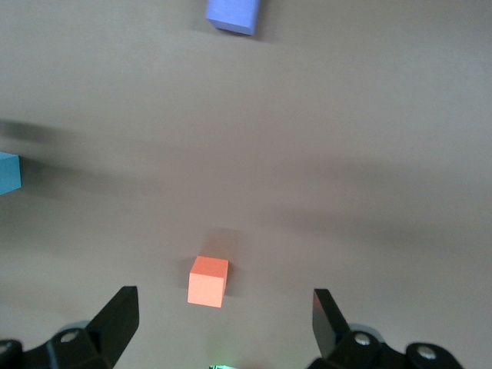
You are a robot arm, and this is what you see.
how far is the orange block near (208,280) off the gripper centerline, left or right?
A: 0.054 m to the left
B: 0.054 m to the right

A

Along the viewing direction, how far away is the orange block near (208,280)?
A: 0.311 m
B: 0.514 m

B

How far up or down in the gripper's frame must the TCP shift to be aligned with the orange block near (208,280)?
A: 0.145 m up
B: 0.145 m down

B

